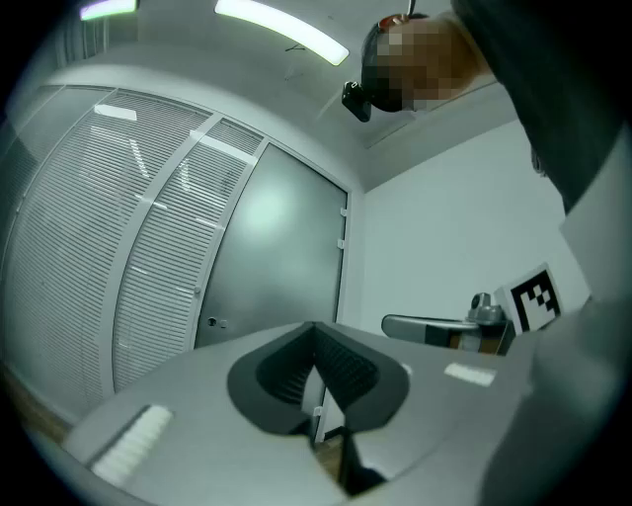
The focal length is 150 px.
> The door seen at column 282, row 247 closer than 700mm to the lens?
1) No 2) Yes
1)
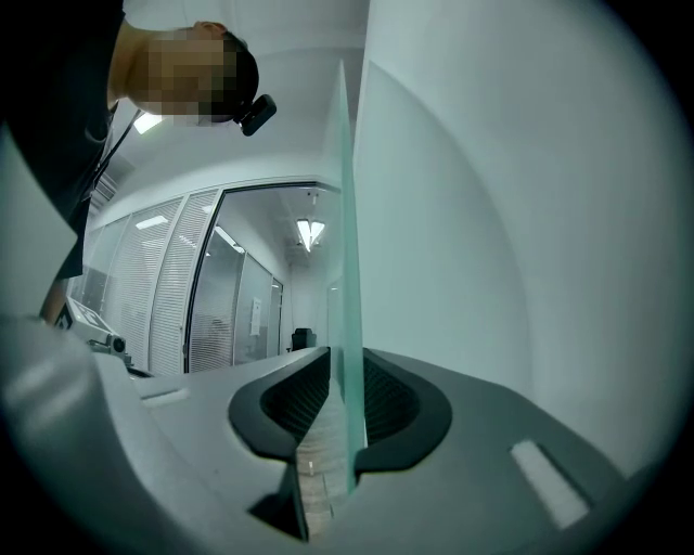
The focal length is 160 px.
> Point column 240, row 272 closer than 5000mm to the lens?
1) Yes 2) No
1)
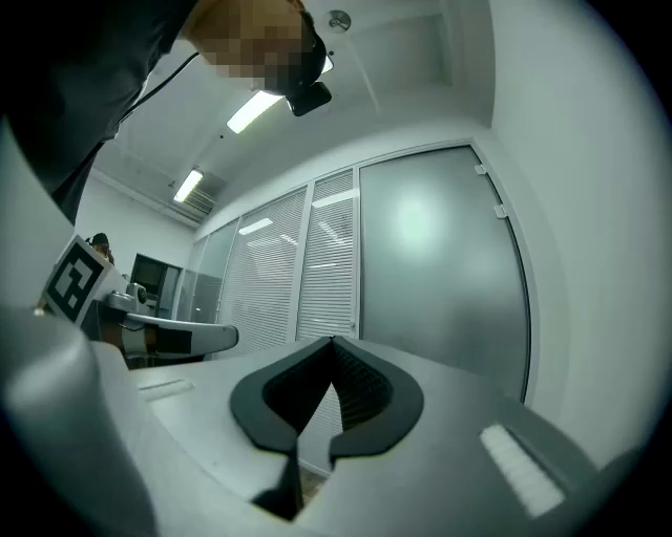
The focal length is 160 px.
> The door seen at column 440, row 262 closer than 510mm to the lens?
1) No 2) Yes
1)
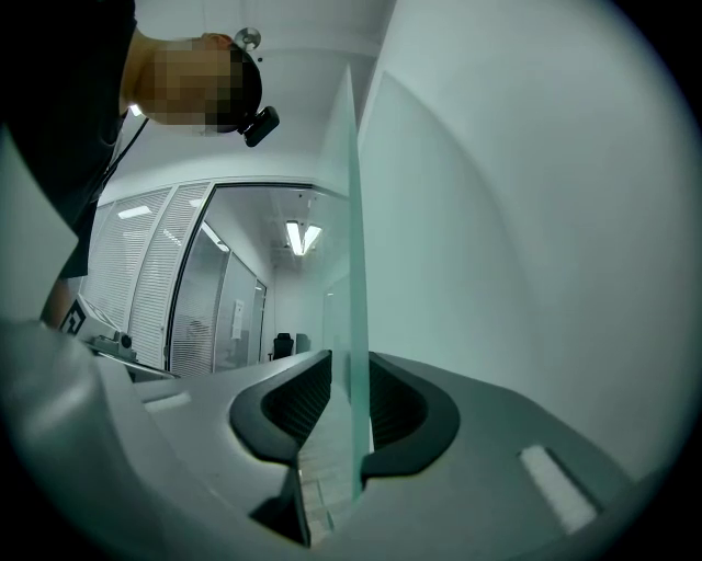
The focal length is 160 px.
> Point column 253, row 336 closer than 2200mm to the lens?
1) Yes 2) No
2)
